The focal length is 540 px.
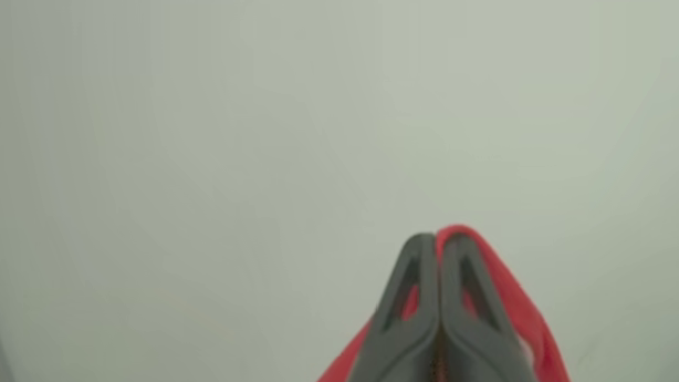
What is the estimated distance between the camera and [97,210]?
0.694m

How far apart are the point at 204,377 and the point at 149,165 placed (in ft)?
0.940

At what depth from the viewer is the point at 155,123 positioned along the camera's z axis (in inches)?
26.20

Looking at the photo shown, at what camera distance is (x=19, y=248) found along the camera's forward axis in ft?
2.324

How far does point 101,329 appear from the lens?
0.732 metres

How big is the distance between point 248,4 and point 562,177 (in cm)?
42.5

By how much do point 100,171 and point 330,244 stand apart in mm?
276

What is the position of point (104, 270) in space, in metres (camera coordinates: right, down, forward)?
(-0.280, 0.098, 0.712)

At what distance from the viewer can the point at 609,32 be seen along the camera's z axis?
60.6cm

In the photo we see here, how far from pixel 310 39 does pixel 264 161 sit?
0.496ft

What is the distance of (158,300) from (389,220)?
305mm

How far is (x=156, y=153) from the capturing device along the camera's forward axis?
67.4 cm

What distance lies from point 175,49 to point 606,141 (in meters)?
0.523

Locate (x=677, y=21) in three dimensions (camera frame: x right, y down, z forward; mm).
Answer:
(408, -210, 596)

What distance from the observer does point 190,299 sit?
0.719 m

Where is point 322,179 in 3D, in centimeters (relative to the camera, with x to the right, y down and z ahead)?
(-1.9, -1.3, 67.3)

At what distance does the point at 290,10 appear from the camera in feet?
2.051

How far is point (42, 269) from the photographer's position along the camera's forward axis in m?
0.714
